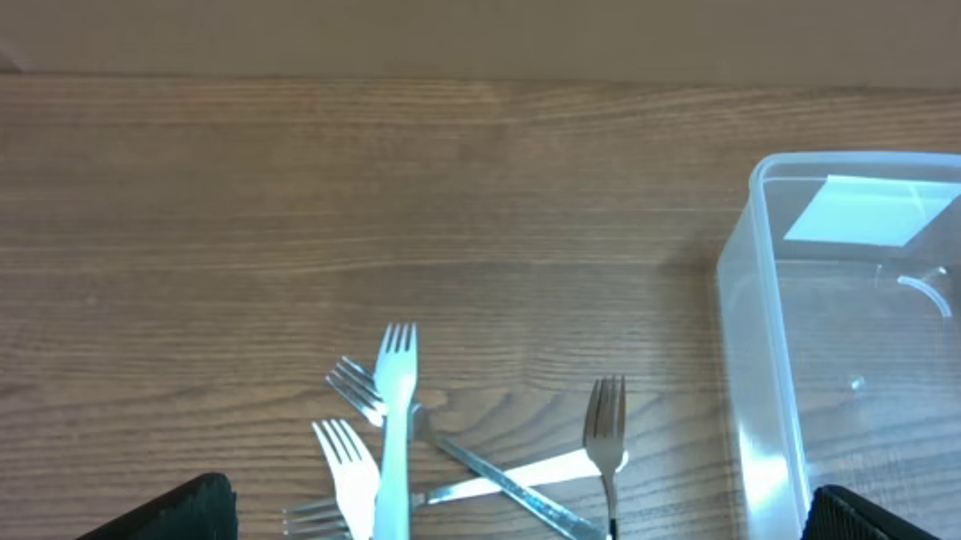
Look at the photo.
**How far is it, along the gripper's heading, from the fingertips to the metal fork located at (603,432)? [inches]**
The forward distance from the fingertips along the tool axis to the metal fork located at (603,432) is 8.2 inches.

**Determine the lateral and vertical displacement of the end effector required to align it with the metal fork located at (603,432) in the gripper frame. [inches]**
The sideways and vertical offset from the gripper's axis to the metal fork located at (603,432) is 1.9 inches to the right and 6.1 inches down.

